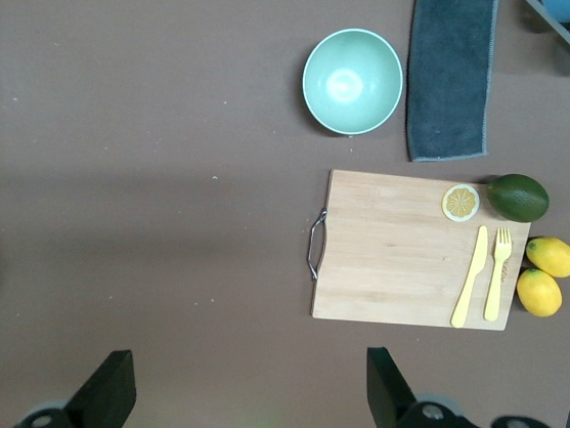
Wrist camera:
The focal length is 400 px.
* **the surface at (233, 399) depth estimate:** 662 mm.
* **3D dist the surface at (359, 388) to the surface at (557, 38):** 625 mm.
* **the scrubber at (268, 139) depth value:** Scrubber not visible.
